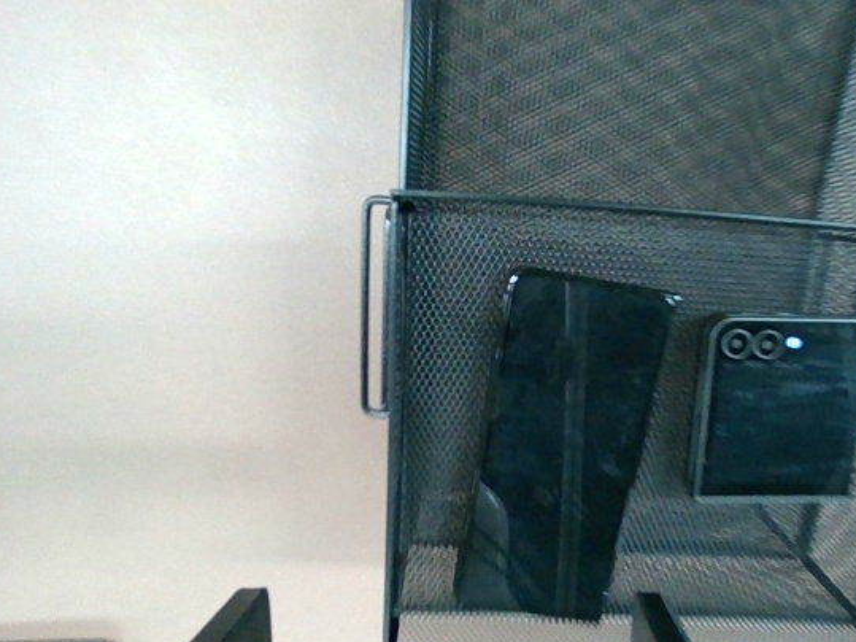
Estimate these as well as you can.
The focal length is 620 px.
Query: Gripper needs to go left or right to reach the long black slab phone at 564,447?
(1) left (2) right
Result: (2)
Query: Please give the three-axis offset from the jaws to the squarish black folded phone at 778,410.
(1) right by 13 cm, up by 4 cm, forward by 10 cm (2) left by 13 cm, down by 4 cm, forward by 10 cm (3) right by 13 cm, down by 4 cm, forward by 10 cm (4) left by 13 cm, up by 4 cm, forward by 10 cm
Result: (1)
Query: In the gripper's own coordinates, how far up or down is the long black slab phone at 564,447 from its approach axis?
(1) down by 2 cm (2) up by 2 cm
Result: (2)
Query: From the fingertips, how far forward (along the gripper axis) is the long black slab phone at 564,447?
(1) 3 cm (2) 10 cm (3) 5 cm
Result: (2)
